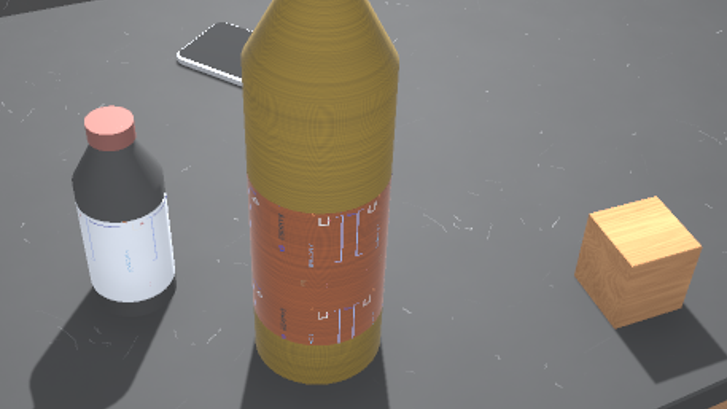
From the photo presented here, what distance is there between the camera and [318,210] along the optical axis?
606 mm

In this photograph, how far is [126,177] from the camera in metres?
0.680

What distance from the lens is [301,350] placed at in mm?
688

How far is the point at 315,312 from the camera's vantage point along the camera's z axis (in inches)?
26.08

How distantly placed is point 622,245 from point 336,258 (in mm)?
221

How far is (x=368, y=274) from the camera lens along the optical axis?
0.659 metres

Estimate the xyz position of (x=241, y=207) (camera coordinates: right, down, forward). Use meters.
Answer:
(-0.097, 0.003, 0.842)

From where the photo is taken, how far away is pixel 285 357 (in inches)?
27.50

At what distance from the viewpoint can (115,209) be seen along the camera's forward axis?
0.685 m

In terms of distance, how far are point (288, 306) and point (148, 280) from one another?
12.3cm

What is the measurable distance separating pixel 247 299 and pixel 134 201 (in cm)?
12.5

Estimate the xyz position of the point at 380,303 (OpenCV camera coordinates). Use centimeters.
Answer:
(1.2, 6.6, 70.1)

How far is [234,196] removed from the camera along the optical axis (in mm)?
852

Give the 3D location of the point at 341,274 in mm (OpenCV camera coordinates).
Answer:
(-14, 43, 644)

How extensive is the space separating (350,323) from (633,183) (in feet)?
1.084

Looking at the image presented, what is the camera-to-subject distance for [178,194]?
2.793 ft
